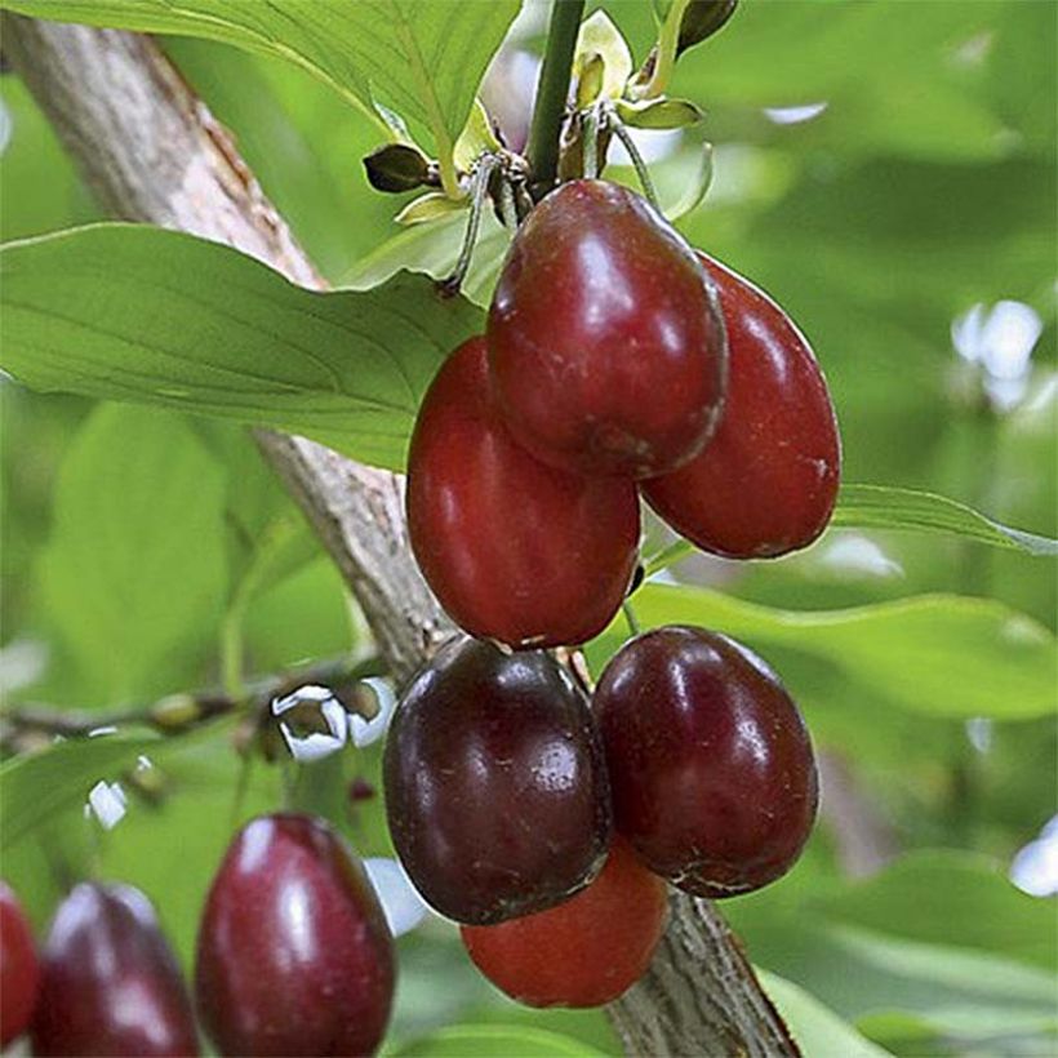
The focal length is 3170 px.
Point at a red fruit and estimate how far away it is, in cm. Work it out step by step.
Location: (511, 521)
Edges: (426, 395), (591, 635)
Size in pixels = sqrt((591 - 426)**2 + (635 - 395)**2) = 291 px
Physical size ~ 1.9 cm
Depth = focal length * physical size / size in pixels = 3170 * 1.9 / 291 = 20.7 cm
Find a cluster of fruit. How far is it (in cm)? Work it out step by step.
Location: (565, 561)
Edges: (565, 1000), (636, 200)
Size in pixels = sqrt((636 - 565)**2 + (1000 - 200)**2) = 803 px
Physical size ~ 5.3 cm
Depth = focal length * physical size / size in pixels = 3170 * 5.3 / 803 = 20.9 cm
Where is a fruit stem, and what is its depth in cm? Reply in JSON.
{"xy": [471, 226], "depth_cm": 21.3}
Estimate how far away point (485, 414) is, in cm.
20.5
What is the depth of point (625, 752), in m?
0.225
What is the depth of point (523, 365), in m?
0.195
